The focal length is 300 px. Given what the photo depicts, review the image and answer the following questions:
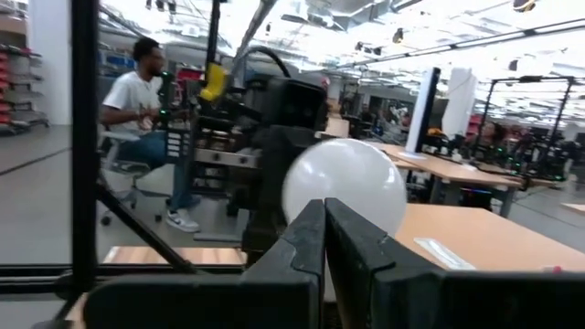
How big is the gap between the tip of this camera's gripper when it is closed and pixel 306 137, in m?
0.12

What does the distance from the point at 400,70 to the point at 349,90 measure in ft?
3.07

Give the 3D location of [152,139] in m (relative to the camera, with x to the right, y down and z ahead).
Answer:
(-0.963, -0.154, 2.031)

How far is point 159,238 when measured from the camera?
60.4 cm

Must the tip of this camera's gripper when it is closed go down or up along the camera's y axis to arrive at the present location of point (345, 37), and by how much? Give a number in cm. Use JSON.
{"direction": "up", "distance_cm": 210.1}

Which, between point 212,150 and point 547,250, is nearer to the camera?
point 212,150

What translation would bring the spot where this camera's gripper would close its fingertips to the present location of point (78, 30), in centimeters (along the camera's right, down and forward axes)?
(-36.5, -23.6, 37.5)

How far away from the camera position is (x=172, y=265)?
24.41 inches

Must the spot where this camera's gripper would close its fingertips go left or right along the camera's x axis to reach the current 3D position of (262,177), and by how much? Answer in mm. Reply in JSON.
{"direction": "left", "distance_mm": 32}

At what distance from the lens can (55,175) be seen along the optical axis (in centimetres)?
292.9

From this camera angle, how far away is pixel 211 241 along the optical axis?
2135 mm

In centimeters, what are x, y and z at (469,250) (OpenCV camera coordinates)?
(54.3, 27.3, 89.1)

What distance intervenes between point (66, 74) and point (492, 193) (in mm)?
5674

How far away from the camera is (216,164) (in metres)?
0.22

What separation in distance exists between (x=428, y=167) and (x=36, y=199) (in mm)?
3235

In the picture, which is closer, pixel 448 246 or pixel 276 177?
pixel 276 177

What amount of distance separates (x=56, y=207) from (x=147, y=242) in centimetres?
231.7

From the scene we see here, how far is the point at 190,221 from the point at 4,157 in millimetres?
2502

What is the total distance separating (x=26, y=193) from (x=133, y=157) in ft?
4.01

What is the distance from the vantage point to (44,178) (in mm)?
2811

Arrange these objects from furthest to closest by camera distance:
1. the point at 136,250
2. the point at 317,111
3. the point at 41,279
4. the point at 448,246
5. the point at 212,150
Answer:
the point at 448,246 → the point at 136,250 → the point at 41,279 → the point at 317,111 → the point at 212,150

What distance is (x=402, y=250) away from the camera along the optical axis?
0.213 ft

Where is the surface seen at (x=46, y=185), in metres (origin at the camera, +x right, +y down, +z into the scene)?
(-2.253, 0.217, 2.678)

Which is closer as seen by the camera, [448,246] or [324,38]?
[448,246]

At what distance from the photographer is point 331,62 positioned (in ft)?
16.55

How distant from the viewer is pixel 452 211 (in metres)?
1.26

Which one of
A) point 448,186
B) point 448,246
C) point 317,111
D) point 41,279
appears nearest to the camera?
point 317,111
